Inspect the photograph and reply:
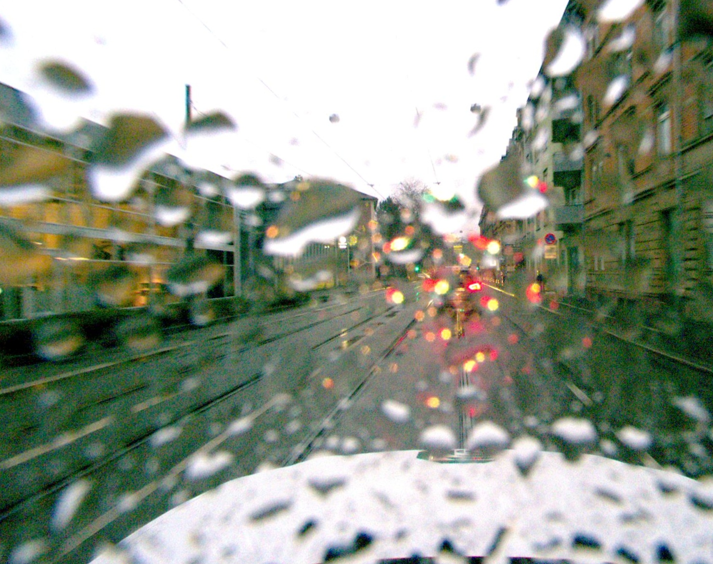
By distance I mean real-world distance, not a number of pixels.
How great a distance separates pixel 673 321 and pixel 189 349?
33.1 ft

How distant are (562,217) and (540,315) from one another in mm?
5199

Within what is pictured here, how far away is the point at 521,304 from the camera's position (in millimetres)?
22756

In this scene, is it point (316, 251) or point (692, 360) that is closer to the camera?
point (692, 360)

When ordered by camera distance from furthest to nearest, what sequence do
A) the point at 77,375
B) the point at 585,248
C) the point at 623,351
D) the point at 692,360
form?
the point at 585,248 > the point at 77,375 > the point at 623,351 > the point at 692,360

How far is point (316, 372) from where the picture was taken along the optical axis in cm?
761

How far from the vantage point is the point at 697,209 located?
7.78m

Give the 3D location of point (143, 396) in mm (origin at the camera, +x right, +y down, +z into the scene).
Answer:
(-2634, 1443, 6745)

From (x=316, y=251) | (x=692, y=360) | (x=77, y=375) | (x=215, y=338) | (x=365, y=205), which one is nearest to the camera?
(x=692, y=360)

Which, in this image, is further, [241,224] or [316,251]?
[316,251]

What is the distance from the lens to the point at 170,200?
3025cm

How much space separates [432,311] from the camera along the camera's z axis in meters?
16.6

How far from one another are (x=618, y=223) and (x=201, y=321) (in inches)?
637

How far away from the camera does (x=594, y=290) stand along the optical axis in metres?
21.4

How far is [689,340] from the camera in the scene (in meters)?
7.95

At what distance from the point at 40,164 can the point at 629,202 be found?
24.2 meters

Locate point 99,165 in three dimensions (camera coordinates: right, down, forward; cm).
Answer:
(-984, -458, 2098)

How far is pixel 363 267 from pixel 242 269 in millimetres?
49613

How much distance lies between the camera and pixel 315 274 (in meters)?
45.8

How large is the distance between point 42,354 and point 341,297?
22.8m

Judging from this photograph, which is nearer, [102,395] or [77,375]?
[102,395]

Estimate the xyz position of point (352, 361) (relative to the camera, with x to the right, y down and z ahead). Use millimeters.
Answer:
(0, 1382, 8536)

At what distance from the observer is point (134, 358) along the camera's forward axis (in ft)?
34.1
